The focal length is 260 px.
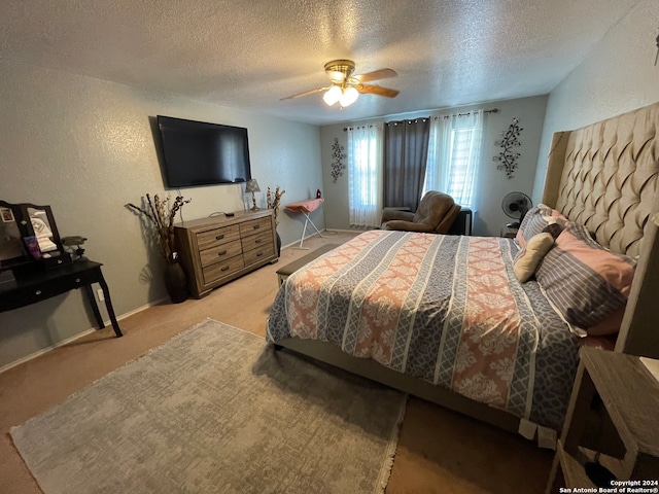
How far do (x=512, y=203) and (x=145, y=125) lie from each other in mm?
4413

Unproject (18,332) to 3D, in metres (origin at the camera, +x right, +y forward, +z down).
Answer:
(-2.41, 2.03, 0.66)

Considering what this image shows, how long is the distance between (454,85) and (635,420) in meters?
3.25

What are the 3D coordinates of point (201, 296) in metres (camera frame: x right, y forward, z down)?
(-1.45, 2.96, 0.56)

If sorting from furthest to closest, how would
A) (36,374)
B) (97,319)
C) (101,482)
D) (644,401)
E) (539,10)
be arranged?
1. (97,319)
2. (36,374)
3. (539,10)
4. (101,482)
5. (644,401)

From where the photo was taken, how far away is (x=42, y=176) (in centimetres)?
207

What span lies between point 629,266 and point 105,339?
3.52 metres

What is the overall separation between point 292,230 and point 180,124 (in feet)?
8.21

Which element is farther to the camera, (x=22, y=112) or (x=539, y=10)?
(x=22, y=112)

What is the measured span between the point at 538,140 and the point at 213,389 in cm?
483

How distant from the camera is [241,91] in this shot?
9.16 ft

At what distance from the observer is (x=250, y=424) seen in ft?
4.80

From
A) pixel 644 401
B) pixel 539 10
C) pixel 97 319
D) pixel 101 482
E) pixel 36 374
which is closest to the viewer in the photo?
pixel 644 401

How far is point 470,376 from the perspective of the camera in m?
1.26

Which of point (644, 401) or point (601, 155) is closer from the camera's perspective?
point (644, 401)

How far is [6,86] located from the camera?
1856 mm

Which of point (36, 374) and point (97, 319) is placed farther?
point (97, 319)

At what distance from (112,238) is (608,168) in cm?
388

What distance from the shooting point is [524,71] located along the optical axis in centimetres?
253

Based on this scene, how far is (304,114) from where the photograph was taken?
163 inches

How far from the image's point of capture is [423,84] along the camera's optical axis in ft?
9.31

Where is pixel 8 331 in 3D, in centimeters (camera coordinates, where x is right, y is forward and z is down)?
(-242, 198, 64)

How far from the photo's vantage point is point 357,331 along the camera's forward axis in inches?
60.2
